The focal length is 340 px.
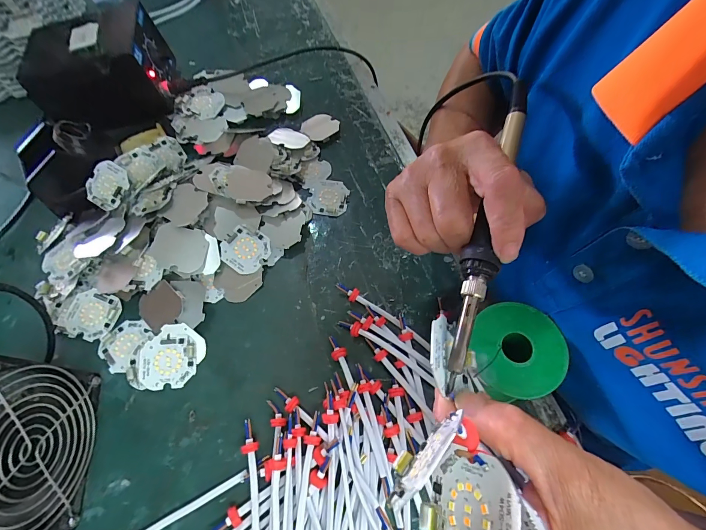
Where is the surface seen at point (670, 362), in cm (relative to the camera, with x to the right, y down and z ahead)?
(17.6, 5.4, 18.5)

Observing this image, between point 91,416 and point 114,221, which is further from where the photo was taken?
point 114,221

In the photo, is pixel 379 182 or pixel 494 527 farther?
pixel 379 182

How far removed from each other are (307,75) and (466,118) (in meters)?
0.282

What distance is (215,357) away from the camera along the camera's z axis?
317 mm

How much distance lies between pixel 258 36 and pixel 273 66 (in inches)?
3.19

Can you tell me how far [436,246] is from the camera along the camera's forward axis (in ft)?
0.690

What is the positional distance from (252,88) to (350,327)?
0.357m

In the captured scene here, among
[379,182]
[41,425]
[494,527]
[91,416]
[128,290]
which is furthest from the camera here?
[379,182]

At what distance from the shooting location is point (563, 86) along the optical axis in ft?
0.754

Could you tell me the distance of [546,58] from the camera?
24.2 cm

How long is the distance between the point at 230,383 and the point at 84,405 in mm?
117

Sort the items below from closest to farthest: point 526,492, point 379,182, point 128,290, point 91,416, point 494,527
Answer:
point 494,527, point 526,492, point 91,416, point 128,290, point 379,182

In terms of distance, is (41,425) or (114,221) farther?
(114,221)

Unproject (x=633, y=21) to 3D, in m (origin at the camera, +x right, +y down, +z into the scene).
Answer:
(0.162, -0.140, 0.193)

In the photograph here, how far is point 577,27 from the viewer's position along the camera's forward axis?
220mm

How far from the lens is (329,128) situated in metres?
0.429

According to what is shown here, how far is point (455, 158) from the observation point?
19.9cm

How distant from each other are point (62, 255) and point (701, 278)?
0.484 meters

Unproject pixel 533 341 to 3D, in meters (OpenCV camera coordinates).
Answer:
(0.131, 0.055, 0.244)

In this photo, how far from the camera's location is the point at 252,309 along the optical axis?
33.7cm

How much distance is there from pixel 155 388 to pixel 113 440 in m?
0.051

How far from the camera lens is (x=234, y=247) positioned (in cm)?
34.6
